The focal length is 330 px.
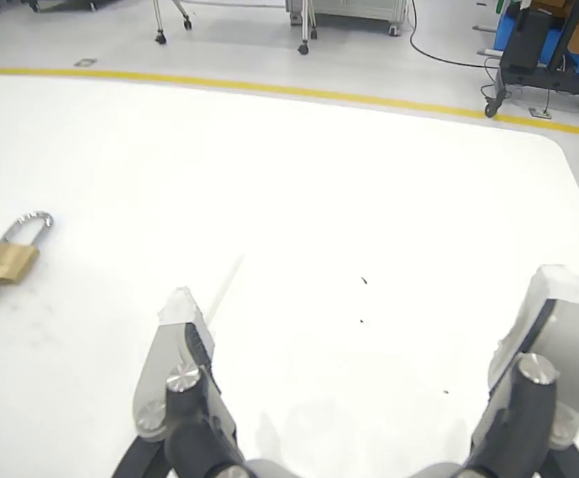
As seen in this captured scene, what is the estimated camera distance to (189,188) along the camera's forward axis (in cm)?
35.2

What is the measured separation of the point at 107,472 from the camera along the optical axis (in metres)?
0.186

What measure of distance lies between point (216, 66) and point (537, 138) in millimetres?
2456

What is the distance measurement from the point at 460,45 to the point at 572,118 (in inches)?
51.85

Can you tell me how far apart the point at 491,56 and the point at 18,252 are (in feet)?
10.822

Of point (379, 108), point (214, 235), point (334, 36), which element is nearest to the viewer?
point (214, 235)

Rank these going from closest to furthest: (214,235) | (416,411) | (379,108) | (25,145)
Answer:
(416,411)
(214,235)
(25,145)
(379,108)

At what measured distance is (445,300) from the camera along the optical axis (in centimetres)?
24.4

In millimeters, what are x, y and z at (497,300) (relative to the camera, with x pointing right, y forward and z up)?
(169, 239, -47)

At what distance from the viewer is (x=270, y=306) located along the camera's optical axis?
0.828 ft

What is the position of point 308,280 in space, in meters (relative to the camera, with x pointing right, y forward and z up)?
(0.019, 0.266, -0.032)

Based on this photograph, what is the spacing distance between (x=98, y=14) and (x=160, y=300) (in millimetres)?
4151

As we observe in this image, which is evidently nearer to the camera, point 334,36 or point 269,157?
point 269,157

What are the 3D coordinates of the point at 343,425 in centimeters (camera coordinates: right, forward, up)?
(3.4, 19.2, -11.4)

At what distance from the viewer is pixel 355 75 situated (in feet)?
7.606

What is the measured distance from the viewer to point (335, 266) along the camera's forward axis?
27.4cm

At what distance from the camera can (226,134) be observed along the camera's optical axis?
0.418m

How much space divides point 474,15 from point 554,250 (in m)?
4.278

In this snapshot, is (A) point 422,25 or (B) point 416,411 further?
(A) point 422,25

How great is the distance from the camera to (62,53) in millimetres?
2717

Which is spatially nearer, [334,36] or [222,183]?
[222,183]

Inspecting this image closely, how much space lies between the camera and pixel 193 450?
0.070 metres

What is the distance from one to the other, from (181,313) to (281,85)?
236.0cm
